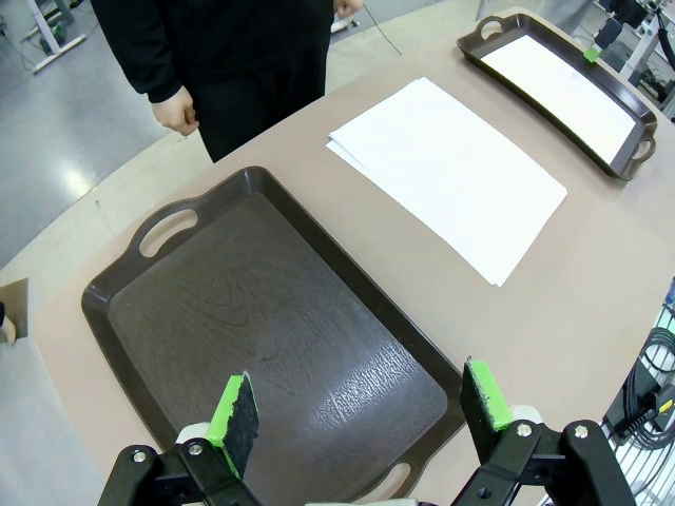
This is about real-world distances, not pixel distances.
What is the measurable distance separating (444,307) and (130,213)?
1356 millimetres

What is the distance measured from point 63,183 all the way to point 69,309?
55.65 inches

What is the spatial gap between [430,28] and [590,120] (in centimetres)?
174.2

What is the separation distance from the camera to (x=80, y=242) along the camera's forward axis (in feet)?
4.310

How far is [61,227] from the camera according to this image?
133.5 centimetres

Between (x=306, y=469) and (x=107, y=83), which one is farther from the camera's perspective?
(x=107, y=83)

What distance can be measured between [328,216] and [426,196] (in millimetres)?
133

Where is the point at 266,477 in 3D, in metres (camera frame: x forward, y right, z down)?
(0.332, -0.062, 0.212)

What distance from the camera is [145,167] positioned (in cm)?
149.2

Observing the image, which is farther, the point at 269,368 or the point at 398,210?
the point at 398,210

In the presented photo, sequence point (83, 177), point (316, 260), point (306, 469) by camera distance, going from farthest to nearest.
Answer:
point (83, 177) → point (316, 260) → point (306, 469)

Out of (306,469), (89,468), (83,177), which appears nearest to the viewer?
(306,469)

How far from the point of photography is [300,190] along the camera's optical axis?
0.496 metres

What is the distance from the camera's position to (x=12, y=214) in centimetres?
134.1

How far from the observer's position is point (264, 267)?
432 mm

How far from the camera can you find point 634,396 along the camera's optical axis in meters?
0.483

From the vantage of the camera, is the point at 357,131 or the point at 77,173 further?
the point at 77,173

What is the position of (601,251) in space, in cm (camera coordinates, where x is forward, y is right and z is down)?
(46.1, 39.8, -1.4)

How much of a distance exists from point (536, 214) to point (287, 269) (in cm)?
34.7

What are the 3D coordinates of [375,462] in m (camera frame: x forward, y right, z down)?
(0.350, 0.047, 0.204)

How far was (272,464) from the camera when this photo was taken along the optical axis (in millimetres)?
339

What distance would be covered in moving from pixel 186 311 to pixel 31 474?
1.348 meters

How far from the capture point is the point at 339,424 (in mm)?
364
